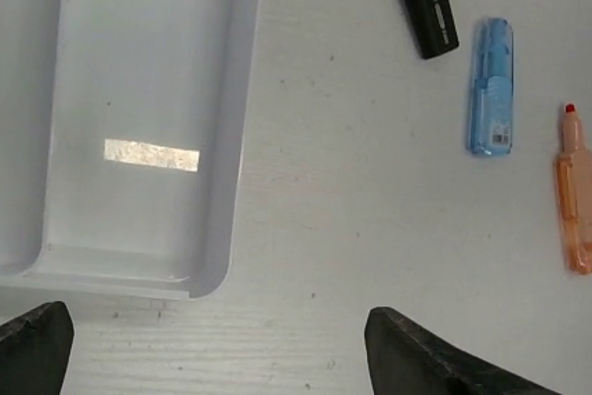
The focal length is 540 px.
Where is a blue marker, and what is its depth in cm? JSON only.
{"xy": [491, 89], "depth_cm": 33.3}
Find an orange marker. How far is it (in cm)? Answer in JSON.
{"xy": [574, 165], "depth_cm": 36.0}
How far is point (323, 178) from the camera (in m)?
0.317
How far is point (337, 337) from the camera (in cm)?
33.0
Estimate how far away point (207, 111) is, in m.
0.290
